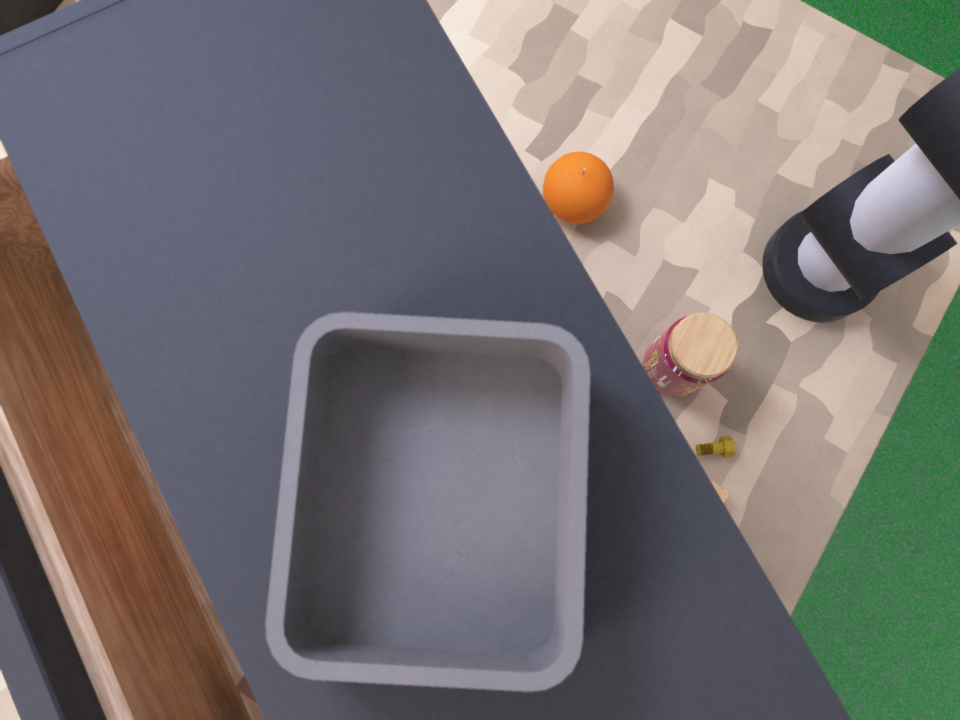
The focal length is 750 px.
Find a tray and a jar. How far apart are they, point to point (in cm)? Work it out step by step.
Tray: pixel (432, 504), depth ≈ 23.6 cm
Jar: pixel (691, 354), depth ≈ 68.9 cm
Offset in the image plane ≈ 21.5 cm
Depth offset = 68.9 - 23.6 = 45.3 cm
Straight-line distance = √(offset in the image plane² + depth offset²) = √(21.5² + 45.3²) = 50.1 cm
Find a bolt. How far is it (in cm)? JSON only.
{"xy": [718, 447], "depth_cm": 76.9}
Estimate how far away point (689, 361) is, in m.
0.687
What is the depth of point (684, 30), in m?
0.878
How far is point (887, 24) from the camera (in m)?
1.940
